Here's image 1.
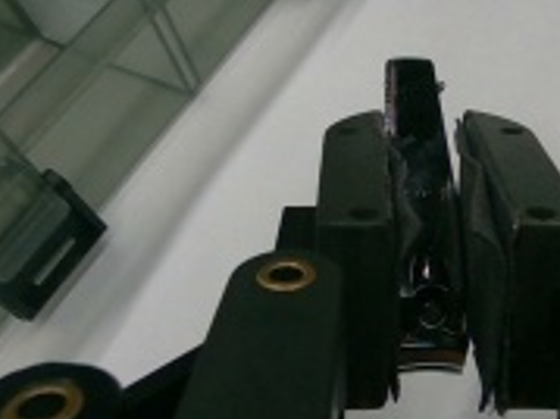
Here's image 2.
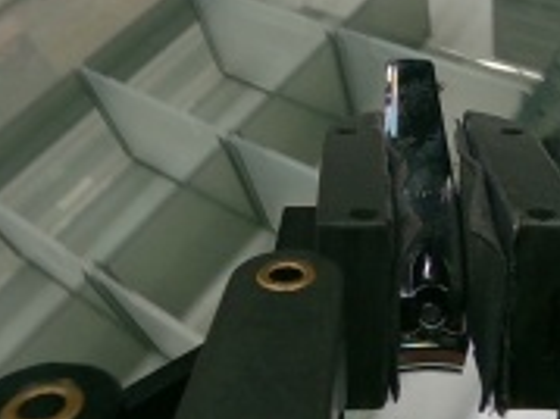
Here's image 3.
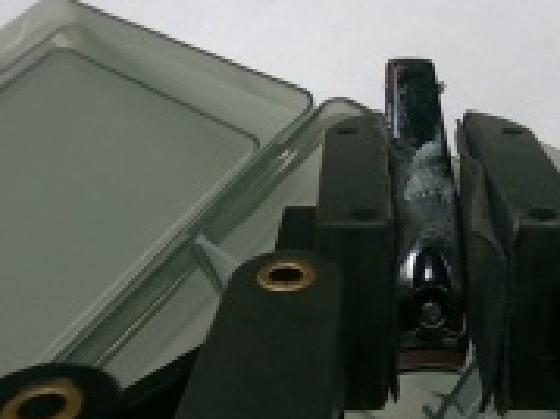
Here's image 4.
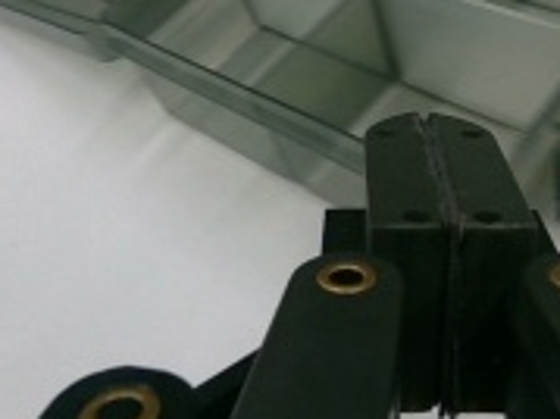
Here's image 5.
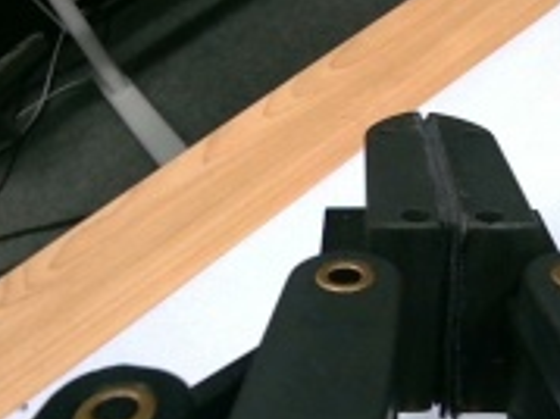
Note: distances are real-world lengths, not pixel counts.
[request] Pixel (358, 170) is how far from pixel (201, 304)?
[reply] around 8.7 cm
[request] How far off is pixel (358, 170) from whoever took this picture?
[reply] around 29.8 cm
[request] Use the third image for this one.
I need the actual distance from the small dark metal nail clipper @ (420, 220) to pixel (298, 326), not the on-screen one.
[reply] around 3.2 cm
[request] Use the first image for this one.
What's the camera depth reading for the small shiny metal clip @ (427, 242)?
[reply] around 9.0 cm
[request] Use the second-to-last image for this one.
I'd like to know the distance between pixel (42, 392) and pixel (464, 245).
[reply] around 13.9 cm
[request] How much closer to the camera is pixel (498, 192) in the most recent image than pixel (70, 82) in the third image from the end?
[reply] 15.5 cm
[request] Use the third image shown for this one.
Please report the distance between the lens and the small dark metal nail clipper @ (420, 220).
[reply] around 9.3 cm
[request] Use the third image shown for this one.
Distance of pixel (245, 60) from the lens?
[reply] around 24.0 cm
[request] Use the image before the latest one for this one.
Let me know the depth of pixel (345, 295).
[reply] around 7.3 cm
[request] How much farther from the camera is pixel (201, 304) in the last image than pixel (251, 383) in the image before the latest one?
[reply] 22.0 cm
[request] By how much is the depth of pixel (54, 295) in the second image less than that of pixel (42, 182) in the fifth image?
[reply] 132.9 cm
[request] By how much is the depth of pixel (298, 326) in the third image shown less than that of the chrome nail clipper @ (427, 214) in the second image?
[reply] 2.6 cm
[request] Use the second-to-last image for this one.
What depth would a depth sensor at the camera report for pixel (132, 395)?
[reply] around 6.5 cm
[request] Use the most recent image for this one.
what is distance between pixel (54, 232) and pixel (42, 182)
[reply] around 17.0 cm
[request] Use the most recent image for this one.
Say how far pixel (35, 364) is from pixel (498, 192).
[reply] around 27.4 cm
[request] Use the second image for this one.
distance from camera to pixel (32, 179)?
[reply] around 22.4 cm
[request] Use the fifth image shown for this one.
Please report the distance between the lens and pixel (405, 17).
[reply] around 39.6 cm
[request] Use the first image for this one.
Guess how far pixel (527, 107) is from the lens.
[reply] around 16.2 cm
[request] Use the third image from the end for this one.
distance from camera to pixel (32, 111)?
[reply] around 24.0 cm
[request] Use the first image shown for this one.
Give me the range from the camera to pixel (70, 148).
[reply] around 16.0 cm
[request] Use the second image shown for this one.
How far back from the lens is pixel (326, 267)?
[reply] around 7.6 cm
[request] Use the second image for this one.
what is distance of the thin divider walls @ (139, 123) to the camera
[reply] around 21.6 cm
